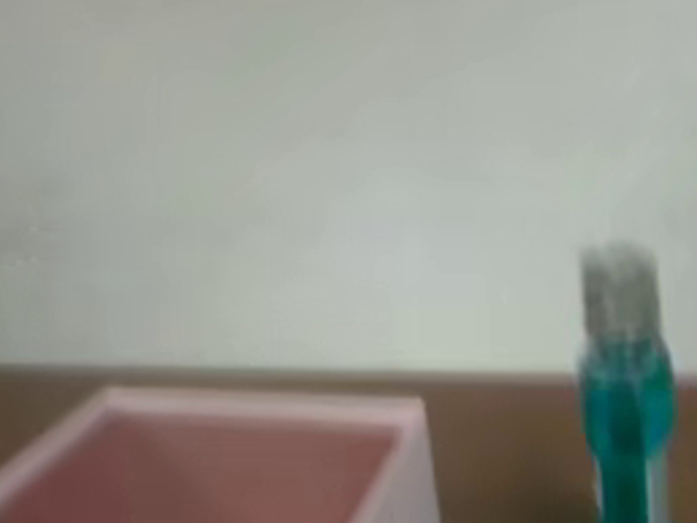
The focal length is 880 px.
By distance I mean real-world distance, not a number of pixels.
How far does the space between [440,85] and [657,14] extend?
152mm

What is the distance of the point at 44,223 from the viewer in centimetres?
77.1

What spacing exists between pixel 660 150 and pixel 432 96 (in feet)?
0.523

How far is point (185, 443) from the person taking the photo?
50.3 centimetres

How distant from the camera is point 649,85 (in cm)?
56.2

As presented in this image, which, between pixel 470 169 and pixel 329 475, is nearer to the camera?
pixel 329 475

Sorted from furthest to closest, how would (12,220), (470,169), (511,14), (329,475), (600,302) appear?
(12,220) > (470,169) > (511,14) > (329,475) > (600,302)

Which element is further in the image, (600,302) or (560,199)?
(560,199)

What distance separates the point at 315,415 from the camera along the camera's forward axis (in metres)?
0.466

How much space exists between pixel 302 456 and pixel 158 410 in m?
0.087

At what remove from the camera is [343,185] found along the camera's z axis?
26.07 inches

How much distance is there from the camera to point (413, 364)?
2.283 feet

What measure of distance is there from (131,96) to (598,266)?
45.6 cm

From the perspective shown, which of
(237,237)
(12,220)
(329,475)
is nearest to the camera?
(329,475)

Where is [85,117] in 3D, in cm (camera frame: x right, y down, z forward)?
(-21.4, -11.8, 71.9)

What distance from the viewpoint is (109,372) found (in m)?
0.785

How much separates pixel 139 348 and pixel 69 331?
0.235 ft

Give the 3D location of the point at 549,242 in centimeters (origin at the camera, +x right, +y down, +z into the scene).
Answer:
(14.4, -1.4, 62.4)

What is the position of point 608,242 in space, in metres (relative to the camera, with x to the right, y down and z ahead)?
(0.182, -0.014, 0.609)

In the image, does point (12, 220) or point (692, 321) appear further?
point (12, 220)

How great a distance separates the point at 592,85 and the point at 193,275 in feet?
1.168

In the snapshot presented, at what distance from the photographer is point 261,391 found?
704mm

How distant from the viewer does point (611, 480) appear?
36.7 centimetres
